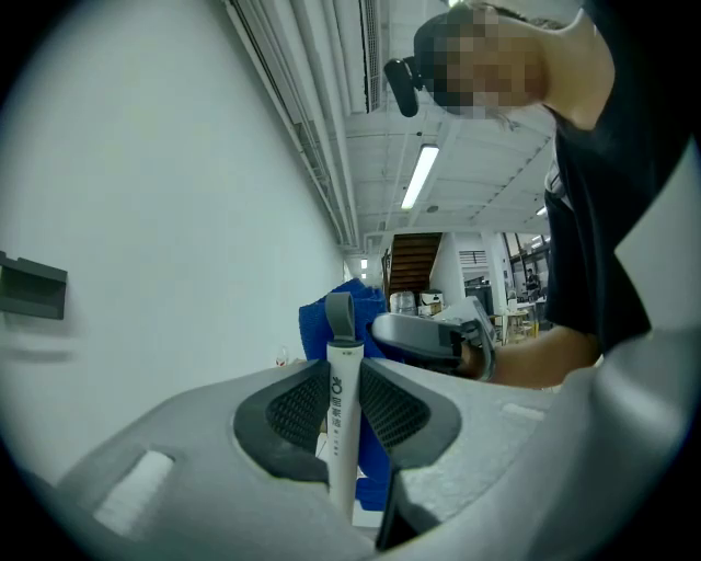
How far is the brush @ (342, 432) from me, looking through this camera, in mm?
Approximately 95 mm.

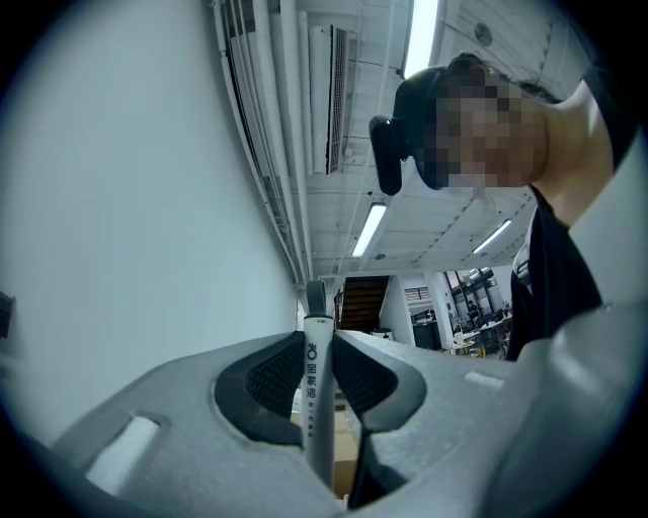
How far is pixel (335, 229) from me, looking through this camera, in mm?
Approximately 2619 mm.

